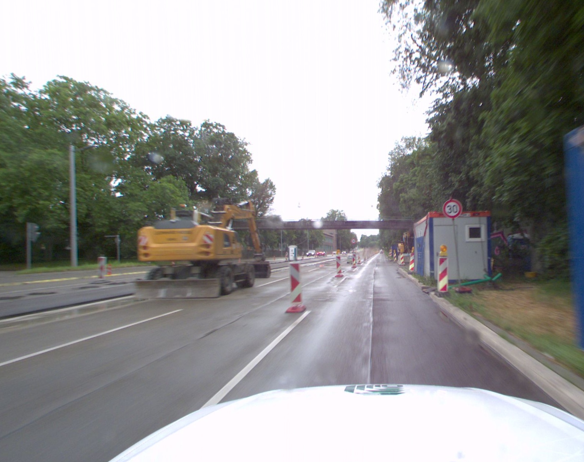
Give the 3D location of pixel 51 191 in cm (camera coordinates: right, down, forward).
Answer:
(-2317, -374, 4243)

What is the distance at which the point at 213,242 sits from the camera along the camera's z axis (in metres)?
12.9

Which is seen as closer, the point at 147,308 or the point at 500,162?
the point at 500,162

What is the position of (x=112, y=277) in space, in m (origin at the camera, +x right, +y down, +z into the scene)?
(-10.16, 2.85, 24.05)

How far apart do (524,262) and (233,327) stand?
13.6 m

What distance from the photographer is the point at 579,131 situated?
12.1 feet

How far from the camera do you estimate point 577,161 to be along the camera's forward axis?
3.79m

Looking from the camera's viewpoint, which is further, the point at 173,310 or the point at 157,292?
the point at 157,292

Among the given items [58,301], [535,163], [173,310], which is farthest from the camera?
[58,301]

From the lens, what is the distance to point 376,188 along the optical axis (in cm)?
6698

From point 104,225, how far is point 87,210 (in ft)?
19.9

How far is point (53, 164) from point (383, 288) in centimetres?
3825

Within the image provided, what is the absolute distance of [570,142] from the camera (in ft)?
12.6

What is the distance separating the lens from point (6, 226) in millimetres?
45515

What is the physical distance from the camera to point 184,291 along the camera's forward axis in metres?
12.8

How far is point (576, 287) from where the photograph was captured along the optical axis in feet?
12.5

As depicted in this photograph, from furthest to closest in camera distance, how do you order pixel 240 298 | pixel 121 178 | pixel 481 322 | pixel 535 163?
pixel 121 178
pixel 240 298
pixel 535 163
pixel 481 322

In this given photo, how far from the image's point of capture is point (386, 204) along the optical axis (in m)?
63.4

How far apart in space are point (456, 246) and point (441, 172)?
9.91 meters

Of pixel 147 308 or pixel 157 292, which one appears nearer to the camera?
pixel 147 308

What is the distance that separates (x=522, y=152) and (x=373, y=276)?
561 inches

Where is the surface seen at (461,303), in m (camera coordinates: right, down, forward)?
(4.27, 1.79, 8.19)

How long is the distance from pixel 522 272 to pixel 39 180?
4450 cm
